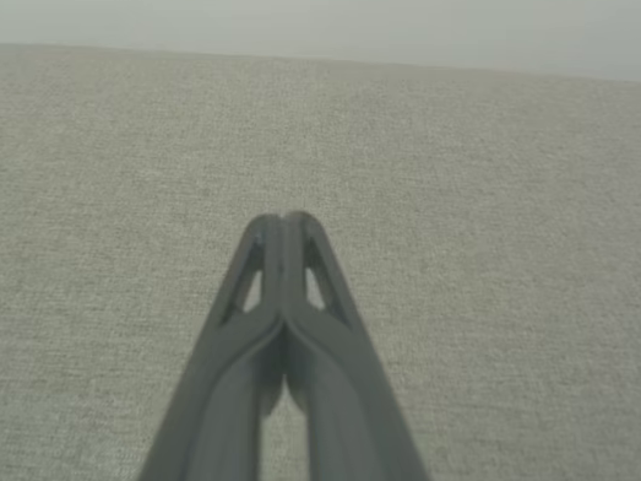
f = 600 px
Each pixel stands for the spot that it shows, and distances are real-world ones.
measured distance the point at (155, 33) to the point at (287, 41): 15.0cm
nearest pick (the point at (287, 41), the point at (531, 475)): the point at (531, 475)
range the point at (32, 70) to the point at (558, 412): 40.2cm
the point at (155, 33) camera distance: 65.6cm
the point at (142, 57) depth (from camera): 45.9cm
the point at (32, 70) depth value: 42.2cm
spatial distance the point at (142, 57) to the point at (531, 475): 39.6cm
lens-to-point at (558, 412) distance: 22.0cm
